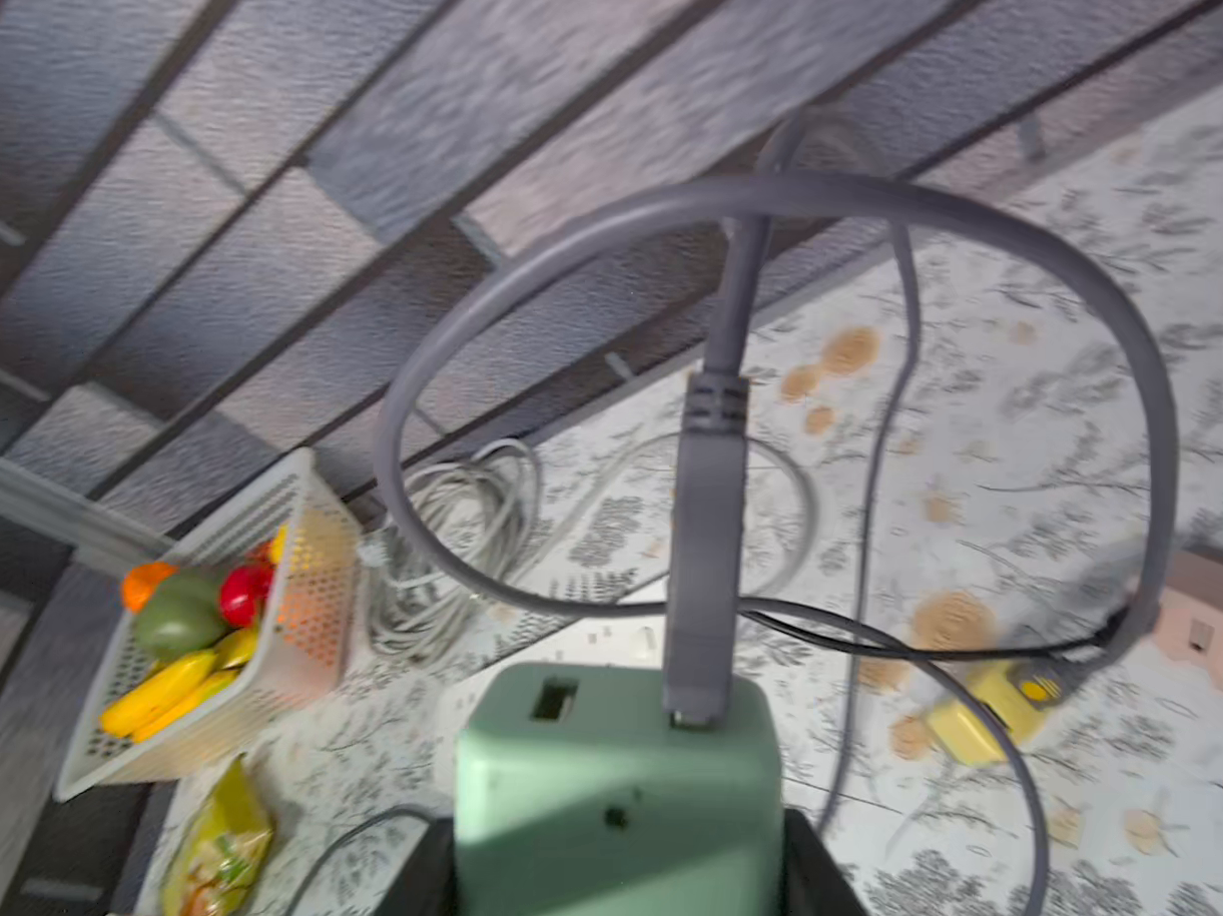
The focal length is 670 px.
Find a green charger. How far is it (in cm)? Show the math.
Pixel: (620, 817)
Edges: (455, 863), (780, 865)
Apparent size = sqrt((780 - 455)^2 + (865 - 863)^2) = 325 px
Real size ≈ 3.8 cm
Depth = focal length * real size / apparent size = 670 * 3.8 / 325 = 7.8 cm
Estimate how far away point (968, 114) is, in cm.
46.9
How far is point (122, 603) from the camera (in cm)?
83.2
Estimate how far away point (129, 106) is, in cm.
47.4
